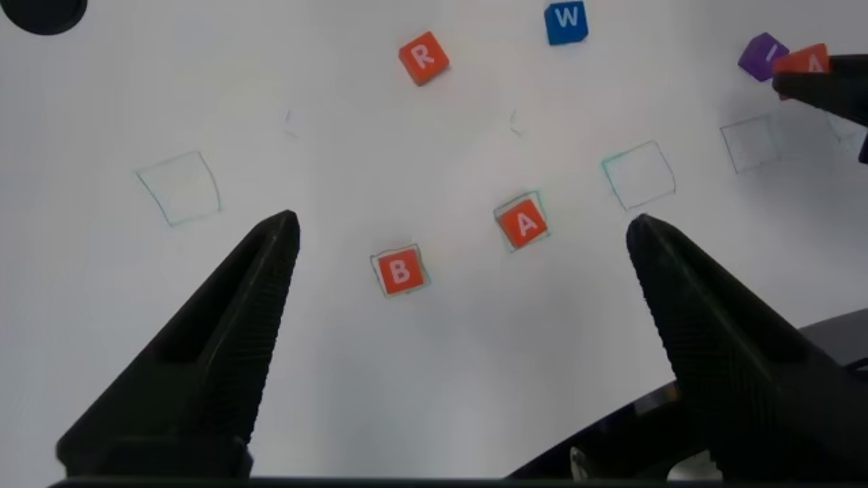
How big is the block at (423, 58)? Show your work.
Actual size ≈ 3.2 cm
Edge pixels: (412, 40), (435, 76)
Apparent size = √((435 − 412)² + (76 − 40)²) = 43 px
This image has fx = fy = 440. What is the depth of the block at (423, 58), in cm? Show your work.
Distance from the camera = focal length × actual size / apparent size = 440 × 3.2 / 43 = 32.7 cm
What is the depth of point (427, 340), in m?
0.361
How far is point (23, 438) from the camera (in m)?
0.321
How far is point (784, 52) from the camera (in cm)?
38.9
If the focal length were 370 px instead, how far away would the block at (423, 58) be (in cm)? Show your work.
Distance from the camera = focal length × actual size / apparent size = 370 × 3.2 / 43 = 27.5 cm
